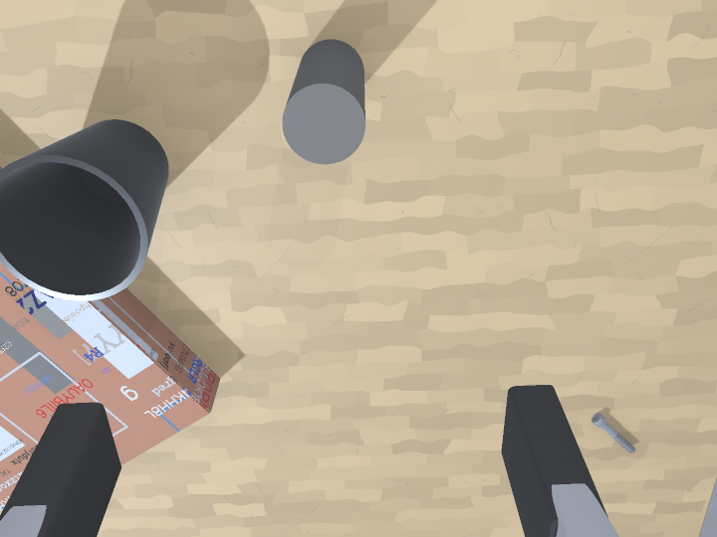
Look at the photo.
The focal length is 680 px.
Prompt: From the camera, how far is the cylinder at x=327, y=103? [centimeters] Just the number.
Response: 25.0

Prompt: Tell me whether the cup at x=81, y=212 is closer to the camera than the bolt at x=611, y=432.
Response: Yep

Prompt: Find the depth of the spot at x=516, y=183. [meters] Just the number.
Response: 0.350

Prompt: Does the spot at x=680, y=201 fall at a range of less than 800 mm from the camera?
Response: Yep

